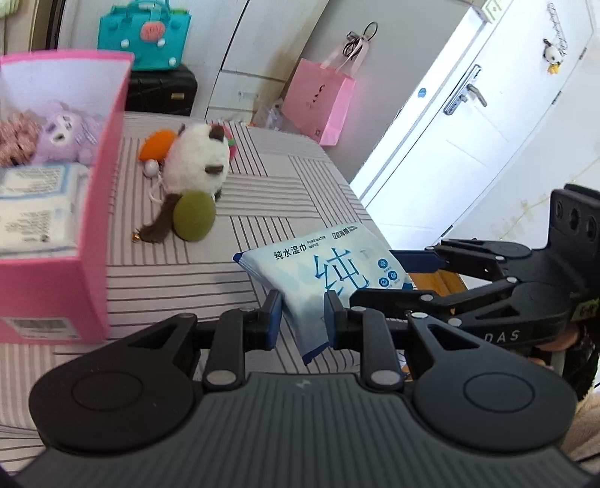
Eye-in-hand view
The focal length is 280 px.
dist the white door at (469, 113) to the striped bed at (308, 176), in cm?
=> 81.5 centimeters
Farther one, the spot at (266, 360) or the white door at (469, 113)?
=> the white door at (469, 113)
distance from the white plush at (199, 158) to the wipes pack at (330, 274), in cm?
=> 16.9 centimeters
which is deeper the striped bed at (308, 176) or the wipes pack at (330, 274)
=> the striped bed
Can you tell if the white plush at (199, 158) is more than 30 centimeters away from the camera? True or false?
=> false
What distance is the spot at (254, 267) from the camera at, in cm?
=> 18.2 centimeters
